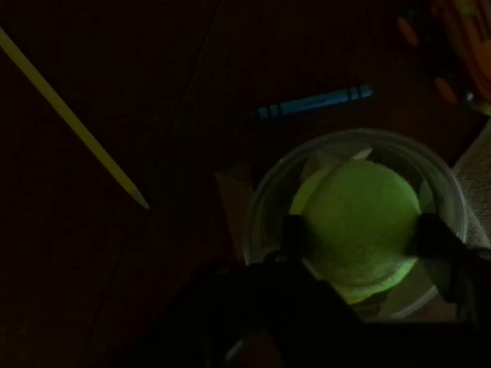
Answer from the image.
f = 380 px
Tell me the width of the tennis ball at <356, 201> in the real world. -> 4.8 centimeters
